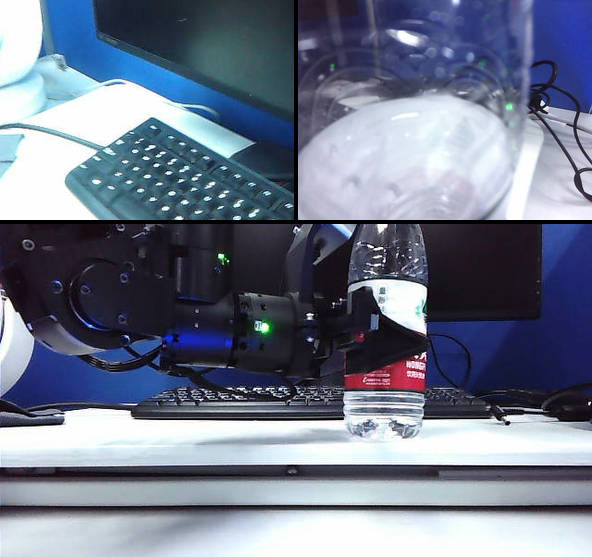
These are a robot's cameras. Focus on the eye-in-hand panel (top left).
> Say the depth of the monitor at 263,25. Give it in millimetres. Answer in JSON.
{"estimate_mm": 321}
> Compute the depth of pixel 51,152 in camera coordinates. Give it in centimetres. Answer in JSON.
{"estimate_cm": 52.2}
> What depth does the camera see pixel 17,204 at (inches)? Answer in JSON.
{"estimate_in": 17.3}
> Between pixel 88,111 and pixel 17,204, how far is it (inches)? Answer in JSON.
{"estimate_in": 8.2}
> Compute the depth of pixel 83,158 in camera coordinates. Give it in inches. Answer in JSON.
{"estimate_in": 20.1}
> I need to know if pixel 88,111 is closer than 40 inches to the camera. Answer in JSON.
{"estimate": true}
